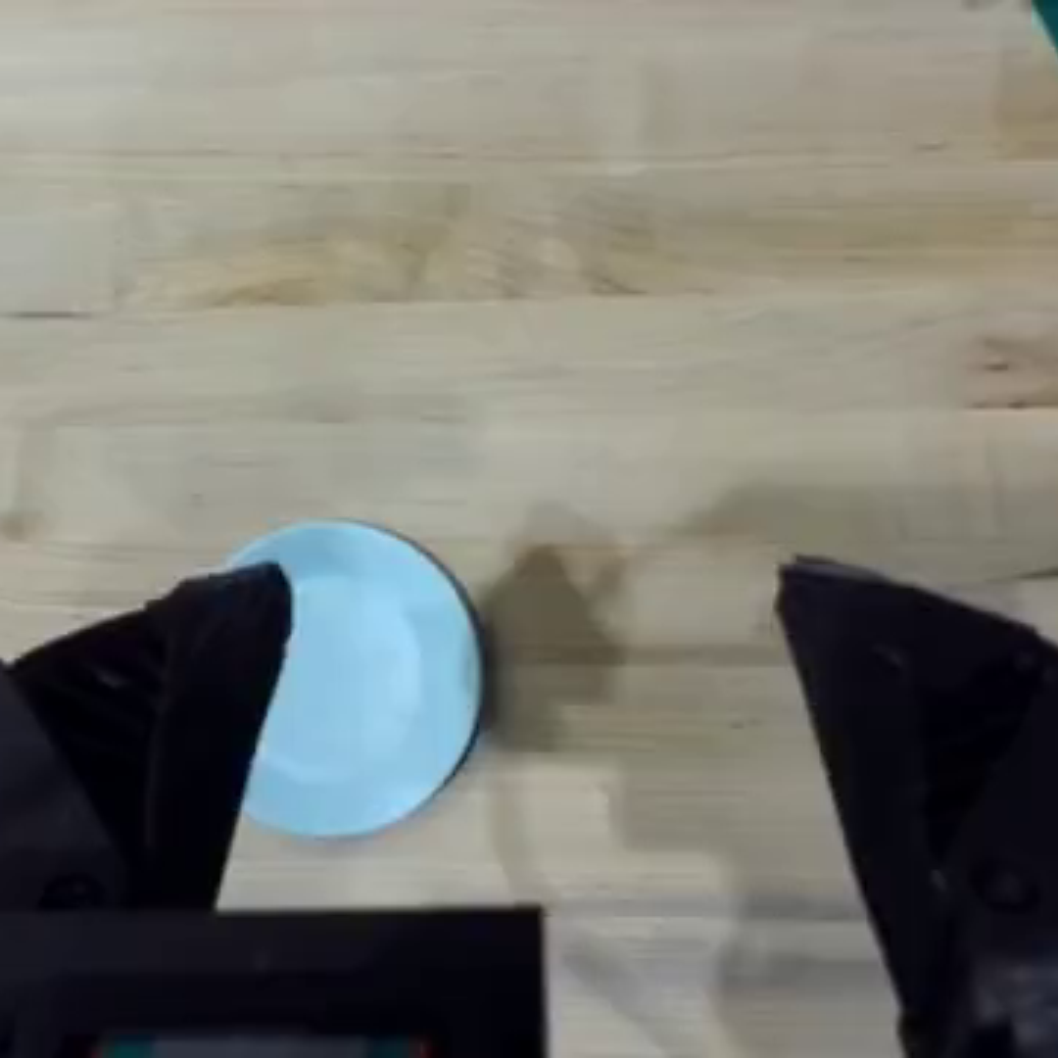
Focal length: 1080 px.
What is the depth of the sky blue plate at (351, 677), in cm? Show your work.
Physical size ~ 11.3 cm
Edges: (350, 521), (368, 832)
Apparent size = sqrt((368 - 350)**2 + (832 - 521)**2) = 312 px
Depth = focal length * physical size / apparent size = 1080 * 11.3 / 312 = 39.1 cm
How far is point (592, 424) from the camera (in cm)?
39.8
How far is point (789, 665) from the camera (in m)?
0.38
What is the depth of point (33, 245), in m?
0.43
